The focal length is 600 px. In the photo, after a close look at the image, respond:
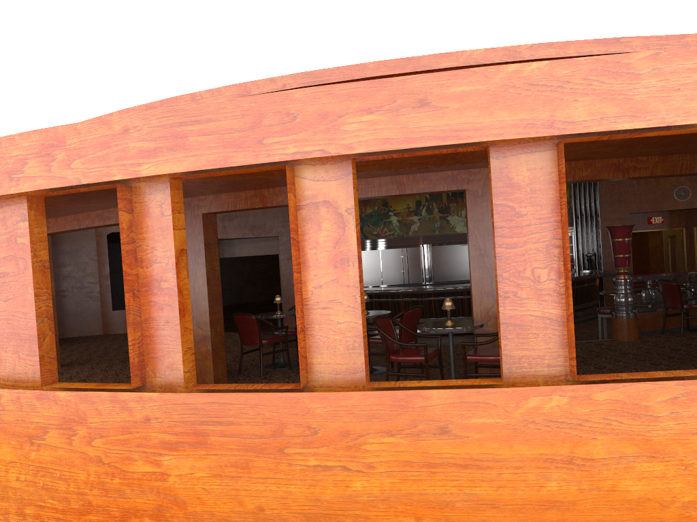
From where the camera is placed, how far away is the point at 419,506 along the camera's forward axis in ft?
12.1

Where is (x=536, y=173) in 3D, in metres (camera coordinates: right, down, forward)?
(1.16, -0.59, 3.73)

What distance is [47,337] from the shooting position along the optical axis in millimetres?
4594

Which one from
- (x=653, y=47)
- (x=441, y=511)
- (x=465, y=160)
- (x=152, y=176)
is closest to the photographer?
(x=441, y=511)

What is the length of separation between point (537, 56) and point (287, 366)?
4854 mm

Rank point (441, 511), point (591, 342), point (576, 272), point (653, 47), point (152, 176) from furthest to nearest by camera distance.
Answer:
point (576, 272), point (591, 342), point (653, 47), point (152, 176), point (441, 511)

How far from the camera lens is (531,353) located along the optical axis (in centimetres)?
377

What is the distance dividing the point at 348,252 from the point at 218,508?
1.90 m

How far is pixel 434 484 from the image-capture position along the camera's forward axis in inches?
145

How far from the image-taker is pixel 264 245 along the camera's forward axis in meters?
15.8

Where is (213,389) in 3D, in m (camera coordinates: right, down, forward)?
(-0.90, 0.80, 4.04)

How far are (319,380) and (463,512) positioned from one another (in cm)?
121

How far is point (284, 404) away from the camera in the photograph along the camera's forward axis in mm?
3848

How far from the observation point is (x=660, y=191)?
15140mm

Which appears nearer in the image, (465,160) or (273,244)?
(465,160)

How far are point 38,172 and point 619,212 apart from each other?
14.4 m

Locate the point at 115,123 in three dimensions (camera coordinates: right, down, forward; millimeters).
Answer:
(-1587, -995, 4109)

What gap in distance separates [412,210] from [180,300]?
12.0 metres

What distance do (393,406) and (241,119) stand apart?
6.71 ft

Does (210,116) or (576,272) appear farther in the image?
(576,272)

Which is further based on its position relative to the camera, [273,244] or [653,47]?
[273,244]

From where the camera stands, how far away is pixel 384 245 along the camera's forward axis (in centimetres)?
1564

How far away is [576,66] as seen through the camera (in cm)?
348
